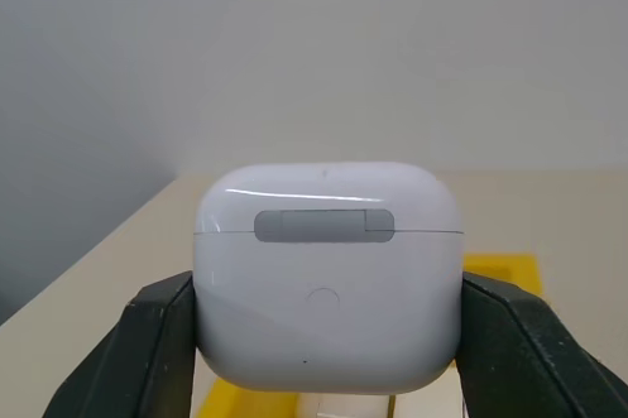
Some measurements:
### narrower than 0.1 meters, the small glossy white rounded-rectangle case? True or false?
true

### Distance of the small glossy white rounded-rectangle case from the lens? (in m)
around 0.086 meters

